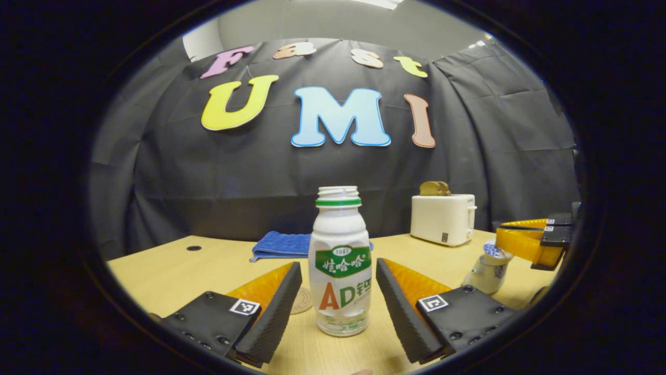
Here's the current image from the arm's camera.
- What's the distance from my viewpoint to the point at x=303, y=236? [millimetres]
= 541
- Depth estimate for the point at x=222, y=150, please. [millimetres]
= 522
- Is the point at x=279, y=279 in front of the point at x=317, y=165, as seen from the camera? (Y/N)
= Y
